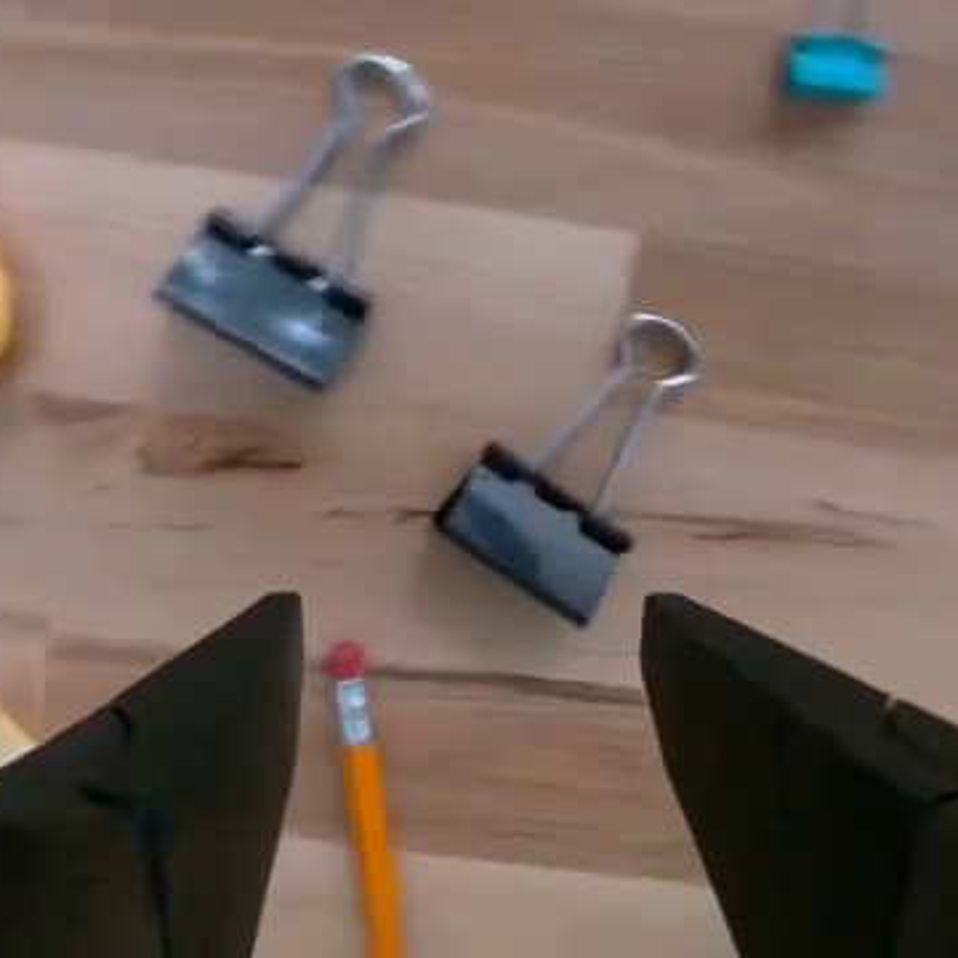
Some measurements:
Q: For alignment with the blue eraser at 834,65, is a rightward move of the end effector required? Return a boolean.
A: True
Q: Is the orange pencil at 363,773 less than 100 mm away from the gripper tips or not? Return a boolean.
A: True
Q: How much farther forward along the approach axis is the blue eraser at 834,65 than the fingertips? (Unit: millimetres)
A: 63 mm ahead.
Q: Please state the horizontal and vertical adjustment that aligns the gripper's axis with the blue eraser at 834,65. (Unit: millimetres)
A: In the gripper frame, pointing the fingers straight at the blue eraser at 834,65 calls for a shift of 62 mm to the right and 70 mm up.
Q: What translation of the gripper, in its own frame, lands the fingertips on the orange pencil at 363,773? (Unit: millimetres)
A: It's 19 mm to the left, 62 mm down and 48 mm forward in the gripper's frame.
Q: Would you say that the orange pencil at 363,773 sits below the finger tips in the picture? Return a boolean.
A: True.
